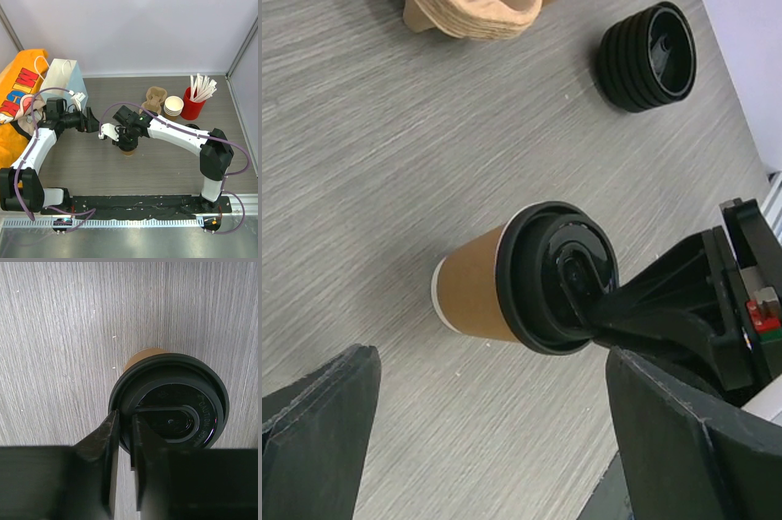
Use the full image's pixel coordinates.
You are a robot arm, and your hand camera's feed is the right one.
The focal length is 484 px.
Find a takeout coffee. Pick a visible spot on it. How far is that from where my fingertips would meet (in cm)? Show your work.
Where the fingertips would meet: pixel (491, 356), depth ≈ 14.9 cm
Takeout coffee: pixel (473, 292), depth ≈ 28.1 cm
Ahead = object depth - fingertip depth = 28.1 - 14.9 = 13.2 cm
Right of the fingertips ≈ -1.3 cm
Down from the fingertips ≈ -2.1 cm
Distance = √(ahead² + right² + down²) = √(13.2² + (-1.3)² + (-2.1)²) = 13.4 cm
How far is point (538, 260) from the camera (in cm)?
25.1
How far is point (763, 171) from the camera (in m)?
0.74
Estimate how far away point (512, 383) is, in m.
0.38
